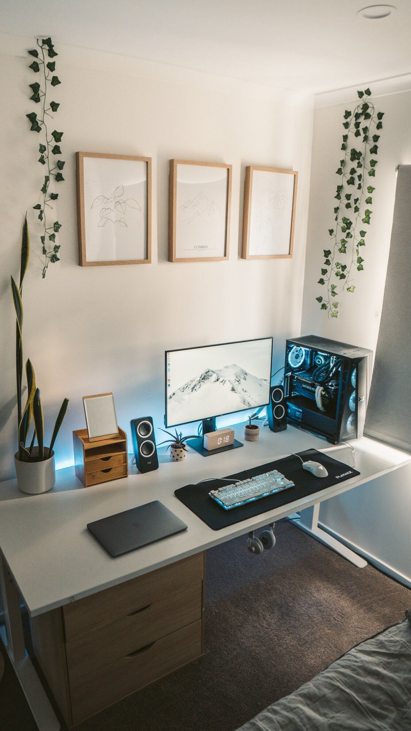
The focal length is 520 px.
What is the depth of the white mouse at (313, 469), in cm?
213.5
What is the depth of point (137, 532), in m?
1.745
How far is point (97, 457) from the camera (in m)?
2.041
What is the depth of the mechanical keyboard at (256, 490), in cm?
198.3
